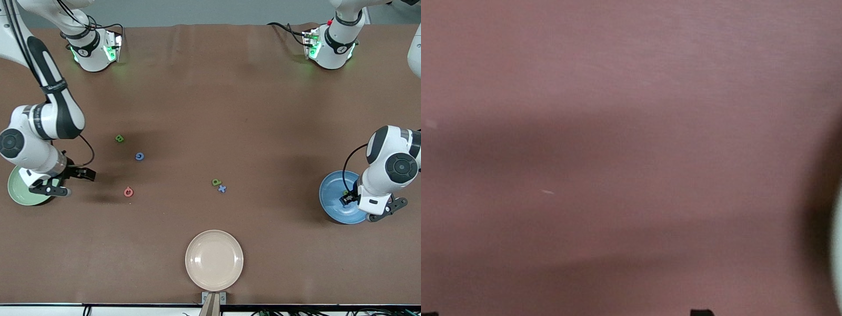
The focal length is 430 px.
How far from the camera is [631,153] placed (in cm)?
22.2

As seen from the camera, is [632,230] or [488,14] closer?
[488,14]

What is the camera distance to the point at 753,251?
23.3 cm

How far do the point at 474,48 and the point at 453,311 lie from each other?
0.142 m

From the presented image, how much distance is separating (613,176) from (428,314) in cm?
11.2

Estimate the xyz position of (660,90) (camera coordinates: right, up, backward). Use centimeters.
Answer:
(1.4, 3.4, -21.8)

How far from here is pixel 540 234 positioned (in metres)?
0.225

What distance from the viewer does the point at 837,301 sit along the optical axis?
0.785 feet

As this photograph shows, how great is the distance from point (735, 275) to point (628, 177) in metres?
0.078

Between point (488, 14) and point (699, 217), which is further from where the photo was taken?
point (699, 217)

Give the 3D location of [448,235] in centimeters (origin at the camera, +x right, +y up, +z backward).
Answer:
(-9.8, -4.1, -22.2)

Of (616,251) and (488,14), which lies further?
(616,251)

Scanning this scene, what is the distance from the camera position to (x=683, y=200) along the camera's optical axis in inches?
8.93

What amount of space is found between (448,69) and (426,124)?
0.099ft

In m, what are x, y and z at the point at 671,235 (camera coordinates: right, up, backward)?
(0.021, -0.041, -0.229)

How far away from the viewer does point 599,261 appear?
22.9 centimetres

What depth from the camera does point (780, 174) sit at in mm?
227

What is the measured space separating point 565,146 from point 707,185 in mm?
76

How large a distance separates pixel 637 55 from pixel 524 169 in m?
0.081

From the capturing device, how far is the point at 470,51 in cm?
20.9

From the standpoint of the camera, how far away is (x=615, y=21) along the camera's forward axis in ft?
0.694
